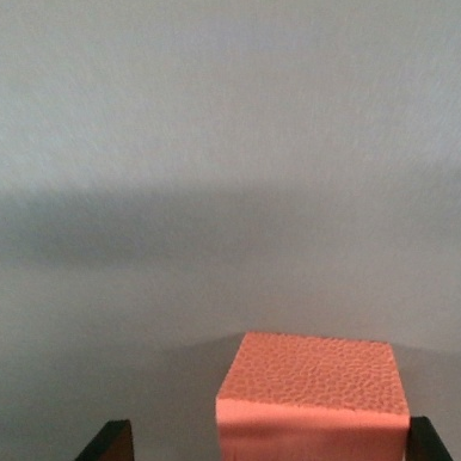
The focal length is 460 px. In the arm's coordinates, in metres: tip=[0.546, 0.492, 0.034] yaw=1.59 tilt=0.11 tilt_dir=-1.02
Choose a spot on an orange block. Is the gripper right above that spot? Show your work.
Orange block: at (313, 447)
Spot straight below the gripper: (269, 425)
Gap right in the image ≈ 0.016 m
Gap up in the image ≈ 0.004 m
Image right, in the arm's axes = (cos(yaw), sin(yaw)) = (cos(1.59), sin(1.59)) = (-0.019, 1.000)
Image up, in the arm's axes = (-sin(yaw), cos(yaw)) = (-1.000, -0.019)
Move = gap right × image right + gap up × image up = 0.016 × (-0.019, 1.000) + 0.004 × (-1.000, -0.019) = (-0.004, 0.016) m
New position = tip + move = (0.546, 0.492) + (-0.004, 0.016) = (0.542, 0.508) m
Distance to move = √((-0.004)² + 0.016²) = 0.016 m
Lined up (within 0.02 m)? 0.016 < 0.02, so yes
